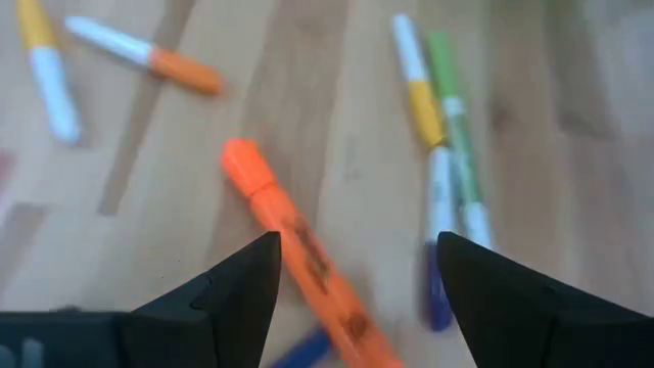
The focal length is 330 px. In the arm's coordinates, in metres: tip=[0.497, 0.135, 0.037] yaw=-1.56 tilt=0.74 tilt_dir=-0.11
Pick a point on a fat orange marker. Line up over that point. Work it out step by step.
Fat orange marker: at (297, 245)
Where the gripper would land: (339, 263)
Offset right in the picture ≈ -0.019 m
Offset up in the picture ≈ 0.004 m
Picture right, in the arm's axes = (cos(yaw), sin(yaw)) = (cos(-1.56), sin(-1.56)) = (0.011, -1.000)
Picture up, in the arm's axes = (-sin(yaw), cos(yaw)) = (1.000, 0.011)
Move = offset right × picture right + offset up × picture up = -0.019 × (0.011, -1.000) + 0.004 × (1.000, 0.011) = (0.004, 0.019) m
Goal = tip + move = (0.497, 0.135) + (0.004, 0.019) = (0.501, 0.154) m
Distance to move = √(0.004² + 0.019²) = 0.019 m
Lined up to begin with (within 0.02 m)? 0.019 < 0.02, so yes
